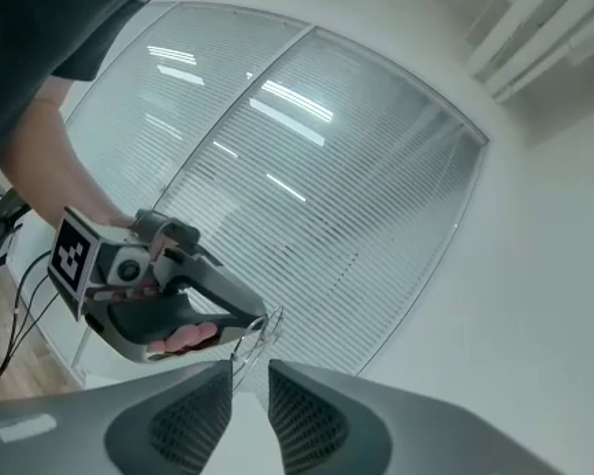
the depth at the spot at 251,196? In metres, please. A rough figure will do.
0.78 metres
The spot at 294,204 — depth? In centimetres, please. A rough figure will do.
78 centimetres
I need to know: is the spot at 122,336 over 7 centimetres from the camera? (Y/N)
Y
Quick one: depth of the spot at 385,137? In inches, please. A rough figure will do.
33 inches
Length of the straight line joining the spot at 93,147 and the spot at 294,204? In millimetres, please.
1100 millimetres
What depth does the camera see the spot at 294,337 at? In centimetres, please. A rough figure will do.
72 centimetres
